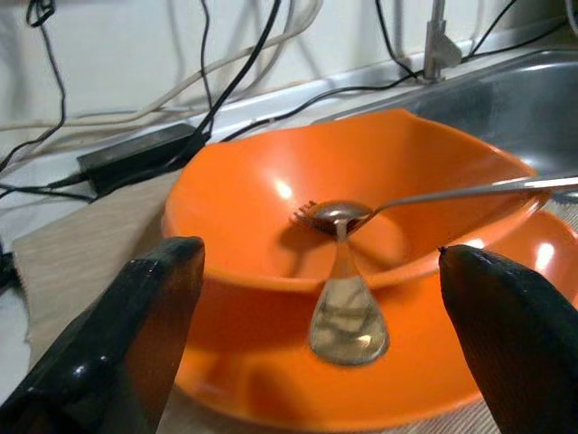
> How far off is pixel x=133, y=61 from whoever took this picture? (in inches) Just the number.
15.3
> How far off is pixel x=63, y=136 from whoever took this picture? (in inches) Just the number.
15.2
> How far off is pixel x=436, y=74 from whoever took this picture? (in inches) Just the number.
21.8
> How far off is pixel x=303, y=268 from whoever took this picture? (in inches) Just the number.
9.5
